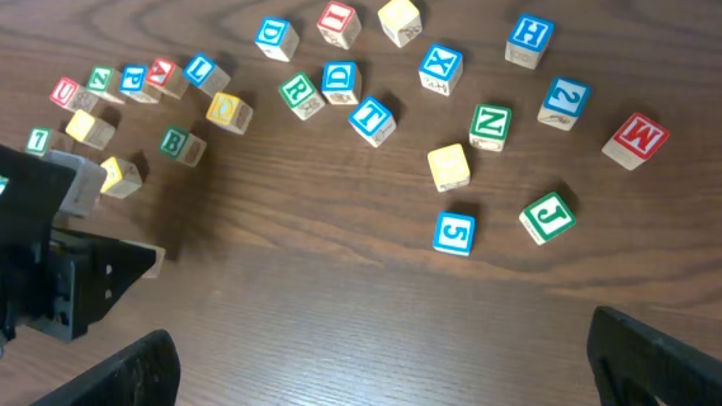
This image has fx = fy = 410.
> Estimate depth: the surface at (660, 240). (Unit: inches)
About 12.9 inches.
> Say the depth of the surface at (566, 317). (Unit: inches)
It's about 13.1 inches away.
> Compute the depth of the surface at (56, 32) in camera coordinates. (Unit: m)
Maybe 0.542 meters.
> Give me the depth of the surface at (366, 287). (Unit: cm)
I'd estimate 37.7 centimeters.
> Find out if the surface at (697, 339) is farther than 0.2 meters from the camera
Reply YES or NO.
YES
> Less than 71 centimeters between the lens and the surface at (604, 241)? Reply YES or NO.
YES
